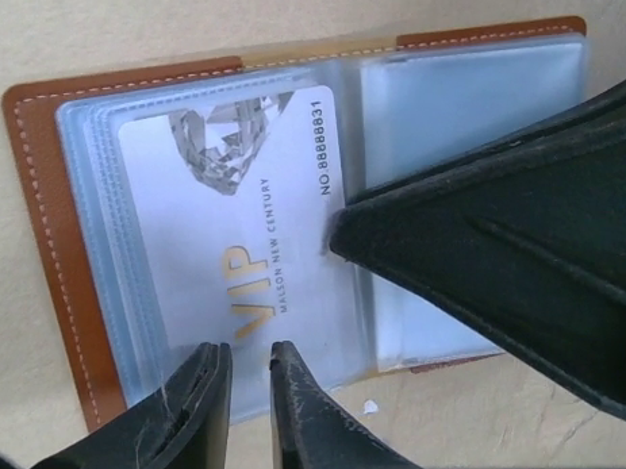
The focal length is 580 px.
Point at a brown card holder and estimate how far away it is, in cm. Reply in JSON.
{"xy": [33, 99], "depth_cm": 13.6}
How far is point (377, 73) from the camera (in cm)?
15.1
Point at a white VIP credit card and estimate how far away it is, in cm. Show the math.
Pixel: (233, 169)
Endpoints: (151, 273), (324, 238)
Span in pixels = √((324 − 151)² + (273 − 238)²) = 177 px
Real span ≈ 4.7 cm
Distance = focal length × real span ÷ span in pixels = 580 × 4.7 ÷ 177 = 15.4 cm
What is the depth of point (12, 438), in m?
0.162
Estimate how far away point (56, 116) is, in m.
0.138
